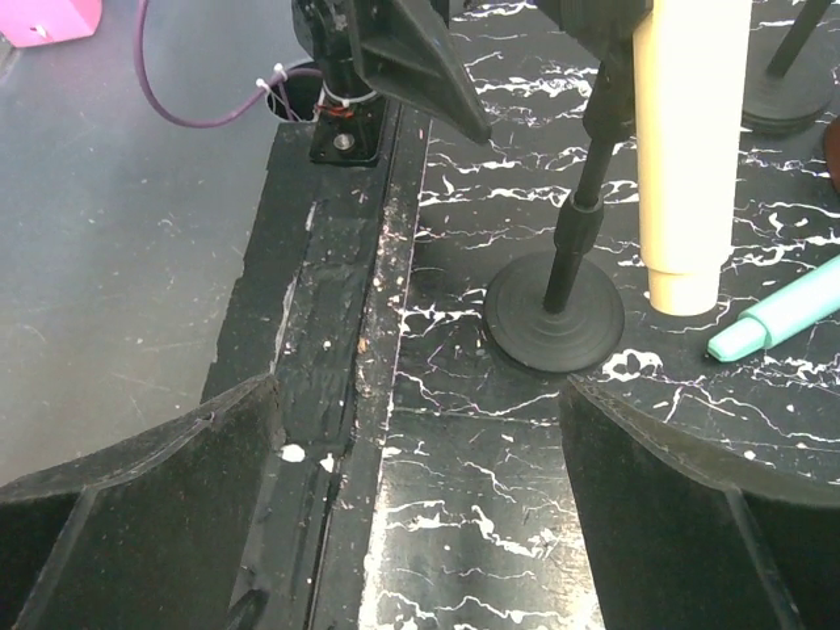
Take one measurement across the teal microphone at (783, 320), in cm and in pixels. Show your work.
Real size: about 3.0 cm
Edges: (770, 297), (791, 335)
Size in the image = sqrt((791 - 770)^2 + (335 - 297)^2) = 43 px
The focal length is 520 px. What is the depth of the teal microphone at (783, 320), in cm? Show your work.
Distance = focal length * real size / size in the image = 520 * 3.0 / 43 = 36.3 cm
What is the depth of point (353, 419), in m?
0.399
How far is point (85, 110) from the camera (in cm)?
58.3
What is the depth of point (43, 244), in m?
0.503
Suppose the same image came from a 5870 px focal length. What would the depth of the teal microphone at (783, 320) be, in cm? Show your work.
Distance = focal length * real size / size in the image = 5870 * 3.0 / 43 = 409.5 cm
